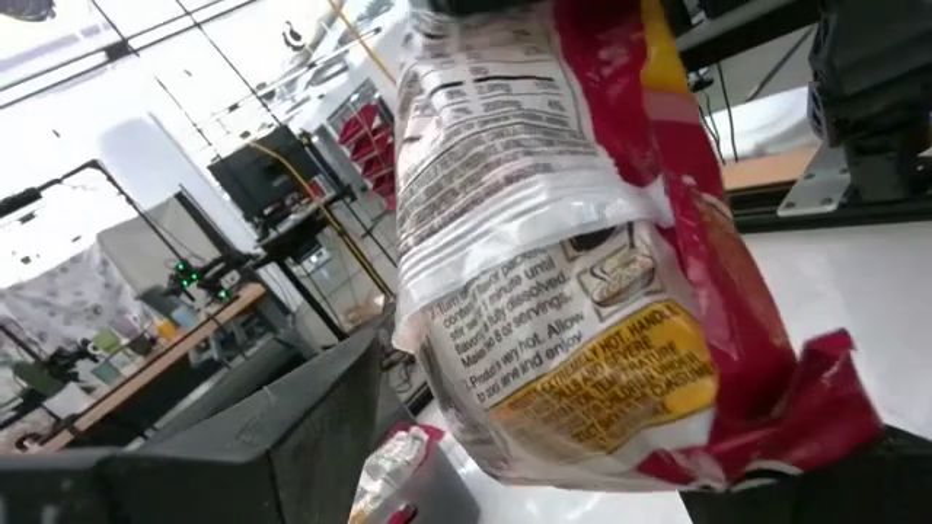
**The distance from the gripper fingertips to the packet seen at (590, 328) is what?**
0.04 m.

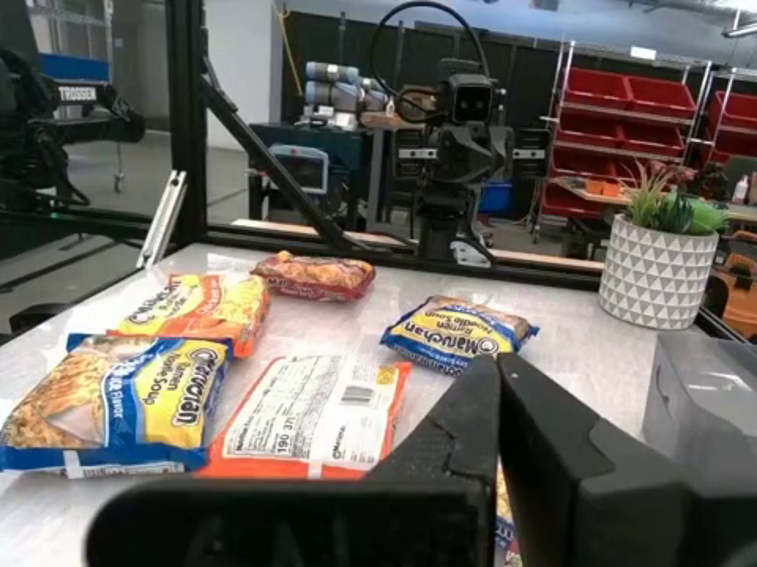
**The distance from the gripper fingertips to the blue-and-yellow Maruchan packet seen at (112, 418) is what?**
0.29 m.

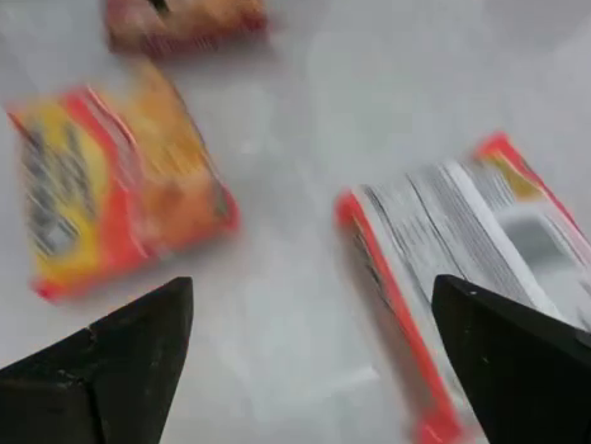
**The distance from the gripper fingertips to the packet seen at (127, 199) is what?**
0.15 m.

